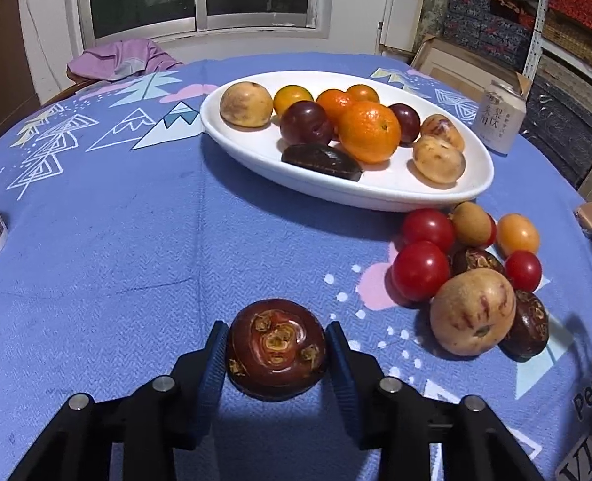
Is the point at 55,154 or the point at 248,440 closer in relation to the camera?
the point at 248,440

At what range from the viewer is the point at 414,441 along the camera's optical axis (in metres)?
0.052

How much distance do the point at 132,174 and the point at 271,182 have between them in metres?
0.112

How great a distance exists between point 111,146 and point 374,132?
0.786ft

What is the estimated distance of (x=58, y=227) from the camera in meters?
0.157

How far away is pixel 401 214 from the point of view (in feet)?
0.627

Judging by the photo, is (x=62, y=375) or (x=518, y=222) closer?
(x=62, y=375)

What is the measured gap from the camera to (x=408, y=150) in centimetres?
24.5

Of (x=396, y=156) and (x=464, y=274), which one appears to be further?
(x=396, y=156)

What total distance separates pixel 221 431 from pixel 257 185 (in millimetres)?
153

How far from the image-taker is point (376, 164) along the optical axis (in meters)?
0.215

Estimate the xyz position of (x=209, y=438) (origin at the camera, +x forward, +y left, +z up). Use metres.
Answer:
(0.091, 0.033, -0.078)

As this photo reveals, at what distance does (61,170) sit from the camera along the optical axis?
0.676ft

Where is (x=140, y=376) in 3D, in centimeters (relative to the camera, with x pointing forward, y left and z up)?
(10.3, 6.7, -5.9)

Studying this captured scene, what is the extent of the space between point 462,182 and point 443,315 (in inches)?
5.74

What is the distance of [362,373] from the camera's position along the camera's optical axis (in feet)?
0.272

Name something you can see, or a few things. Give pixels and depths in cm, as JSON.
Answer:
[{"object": "blue patterned bench cloth", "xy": [101, 240], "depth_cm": 15.3}]

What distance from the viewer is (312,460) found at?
89 millimetres
